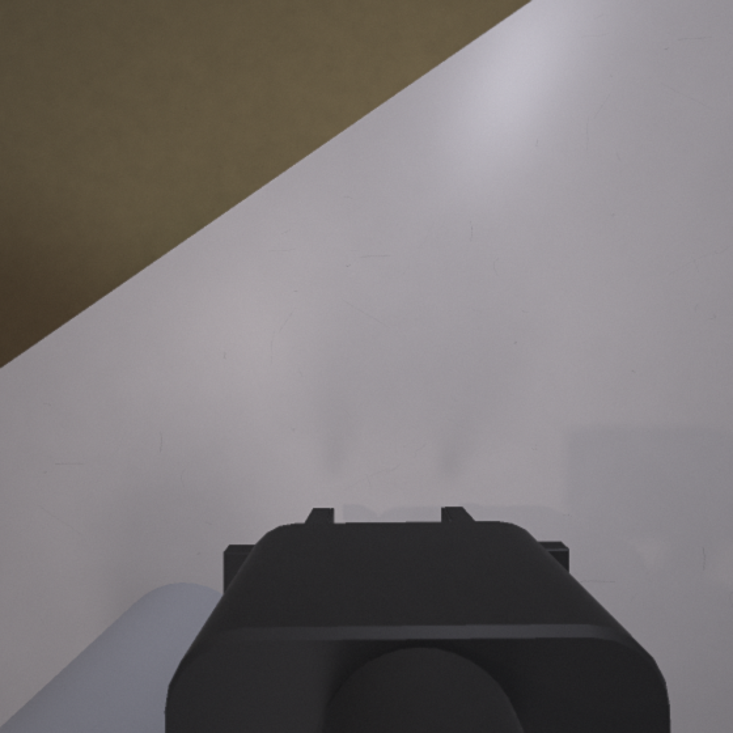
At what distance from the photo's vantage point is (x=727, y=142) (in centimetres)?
18.1

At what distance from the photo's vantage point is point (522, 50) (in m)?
0.19

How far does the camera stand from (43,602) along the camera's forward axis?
0.627 feet

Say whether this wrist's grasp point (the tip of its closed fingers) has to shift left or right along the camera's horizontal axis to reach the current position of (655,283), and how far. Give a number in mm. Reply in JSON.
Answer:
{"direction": "right", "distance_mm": 159}

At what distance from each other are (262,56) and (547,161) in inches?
52.98

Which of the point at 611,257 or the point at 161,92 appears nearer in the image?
the point at 611,257

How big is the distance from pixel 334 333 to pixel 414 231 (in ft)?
0.26

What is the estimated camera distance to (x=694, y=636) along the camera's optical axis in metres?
0.17

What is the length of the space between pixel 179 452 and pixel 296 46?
56.04 inches

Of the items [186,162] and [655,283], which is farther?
[186,162]

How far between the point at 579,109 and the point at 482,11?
1.34m

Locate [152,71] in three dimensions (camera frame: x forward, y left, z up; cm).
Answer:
(105.6, 74.0, 102.1)

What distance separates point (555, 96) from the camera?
0.19 m

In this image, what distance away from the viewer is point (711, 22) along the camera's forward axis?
0.18m

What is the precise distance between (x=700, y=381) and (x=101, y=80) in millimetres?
1745

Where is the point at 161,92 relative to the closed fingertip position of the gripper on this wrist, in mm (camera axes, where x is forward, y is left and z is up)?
(891, 717, 1024)

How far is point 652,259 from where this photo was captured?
0.18 meters

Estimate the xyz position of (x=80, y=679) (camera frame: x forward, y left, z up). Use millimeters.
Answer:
(128, 120, -131)

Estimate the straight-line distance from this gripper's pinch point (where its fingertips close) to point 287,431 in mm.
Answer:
76

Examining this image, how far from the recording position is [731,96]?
182 millimetres

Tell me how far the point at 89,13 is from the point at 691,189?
185.6 cm

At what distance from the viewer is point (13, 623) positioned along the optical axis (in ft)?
0.63

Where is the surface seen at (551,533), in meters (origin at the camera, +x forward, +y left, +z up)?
(0.179, -0.108, -0.098)
